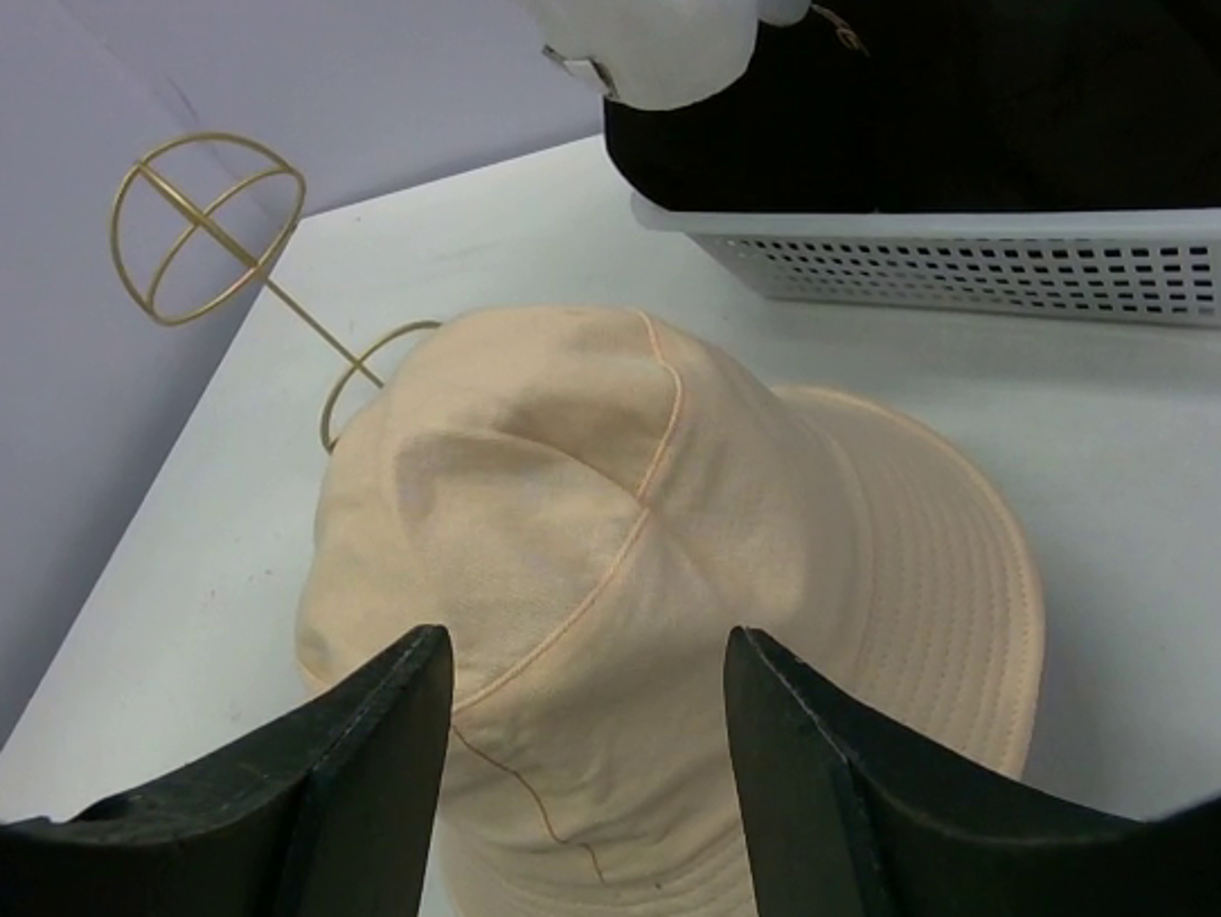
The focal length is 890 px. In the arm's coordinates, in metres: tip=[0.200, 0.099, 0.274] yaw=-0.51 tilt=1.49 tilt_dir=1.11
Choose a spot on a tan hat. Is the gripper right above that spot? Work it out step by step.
Tan hat: at (571, 485)
Spot straight below the gripper: (940, 912)
Gap right in the image ≈ -0.031 m
Gap up in the image ≈ 0.073 m
Image right, in the arm's axes = (cos(yaw), sin(yaw)) = (cos(-0.51), sin(-0.51)) = (0.873, -0.488)
Image up, in the arm's axes = (-sin(yaw), cos(yaw)) = (0.488, 0.873)
Move = gap right × image right + gap up × image up = -0.031 × (0.873, -0.488) + 0.073 × (0.488, 0.873) = (0.009, 0.079) m
New position = tip + move = (0.200, 0.099) + (0.009, 0.079) = (0.209, 0.178) m
Distance to move = √(0.009² + 0.079²) = 0.080 m
Lined up (within 0.02 m)? 0.080 ≥ 0.02, so no
